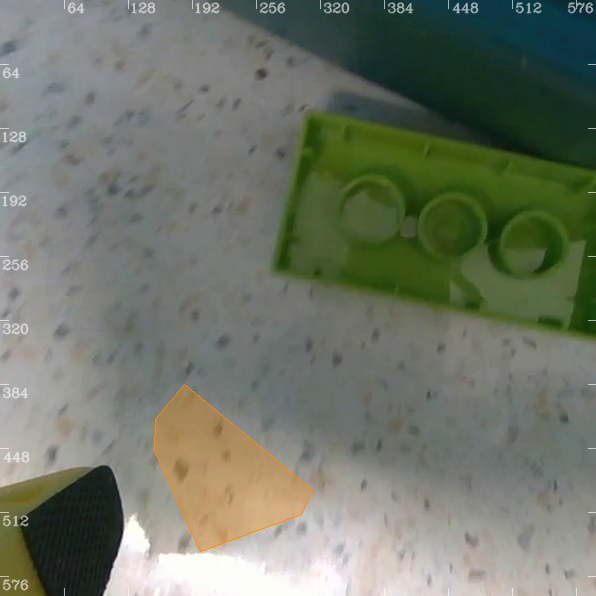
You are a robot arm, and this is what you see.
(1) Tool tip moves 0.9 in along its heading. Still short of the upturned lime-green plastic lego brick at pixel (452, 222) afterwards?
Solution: Yes.
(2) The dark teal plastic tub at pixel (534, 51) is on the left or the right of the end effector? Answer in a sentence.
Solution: To grasp the dark teal plastic tub at pixel (534, 51), the jaws have to slide right.
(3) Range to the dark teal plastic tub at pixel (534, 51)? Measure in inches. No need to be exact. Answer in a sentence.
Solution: Looking through the camera, the dark teal plastic tub at pixel (534, 51) is about 2 in away.
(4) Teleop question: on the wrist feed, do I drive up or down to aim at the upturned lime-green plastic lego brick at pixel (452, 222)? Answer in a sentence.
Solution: As shown by the wrist cam, the gripper reaches the upturned lime-green plastic lego brick at pixel (452, 222) in aim by moving up.
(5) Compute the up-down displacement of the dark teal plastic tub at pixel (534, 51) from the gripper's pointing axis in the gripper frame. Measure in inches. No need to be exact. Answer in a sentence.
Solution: In the wrist camera image, the vertical offset of the dark teal plastic tub at pixel (534, 51) from the gripper's pointing line is 3 in up.
